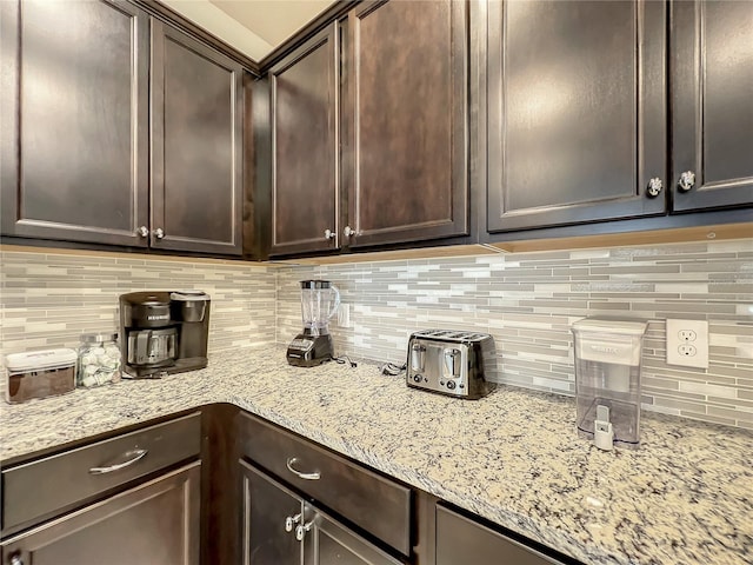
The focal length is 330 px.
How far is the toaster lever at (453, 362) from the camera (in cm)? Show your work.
Edge pixels: (452, 348), (452, 377)
True size ≈ 9.0 cm
Size in the image = 377 - 348 = 29 px
Distance from the camera = focal length · true size / size in the image = 330 · 9.0 / 29 = 102.4 cm
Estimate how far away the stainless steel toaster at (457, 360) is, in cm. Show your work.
Edge pixels: (405, 364), (496, 364)
True size ≈ 29.6 cm
Size in the image = 496 - 405 = 91 px
Distance from the camera = focal length · true size / size in the image = 330 · 29.6 / 91 = 107.3 cm
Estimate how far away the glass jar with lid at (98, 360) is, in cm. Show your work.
Edge pixels: (98, 333), (98, 386)
True size ≈ 19.0 cm
Size in the image = 386 - 333 = 53 px
Distance from the camera = focal length · true size / size in the image = 330 · 19.0 / 53 = 118.3 cm
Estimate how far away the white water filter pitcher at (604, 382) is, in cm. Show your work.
Edge pixels: (609, 318), (601, 447)
True size ≈ 30.6 cm
Size in the image = √((609 - 601)² + (447 - 318)²) = 129 px
Distance from the camera = focal length · true size / size in the image = 330 · 30.6 / 129 = 78.3 cm
